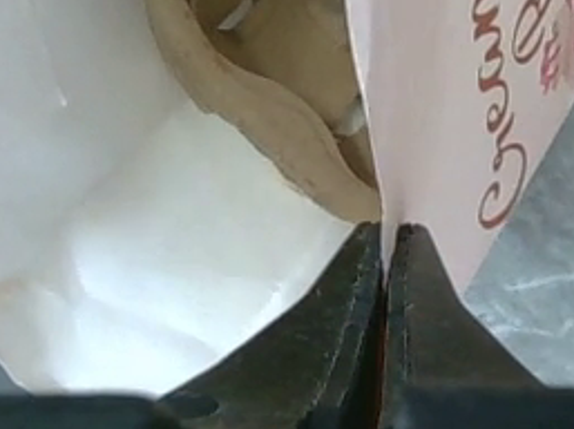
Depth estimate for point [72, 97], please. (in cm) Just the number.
23.1
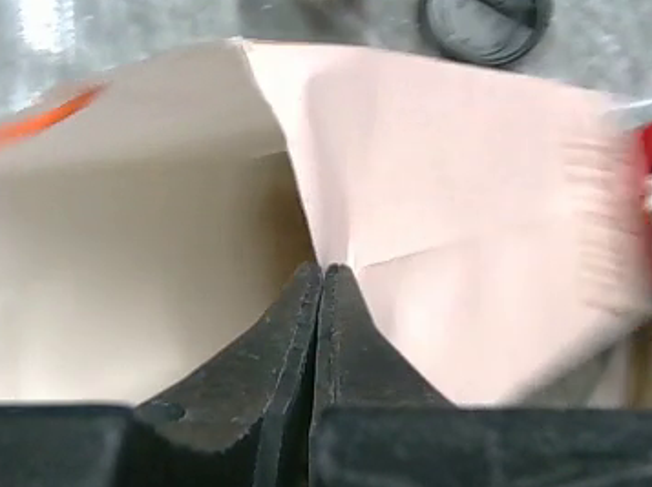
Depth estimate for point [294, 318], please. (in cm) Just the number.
11.2
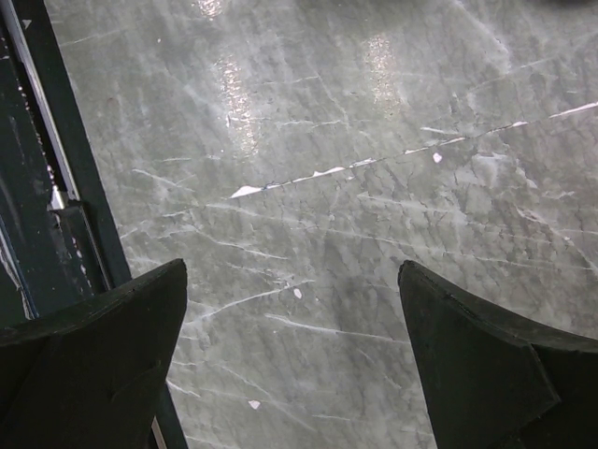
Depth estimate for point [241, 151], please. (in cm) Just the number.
27.3
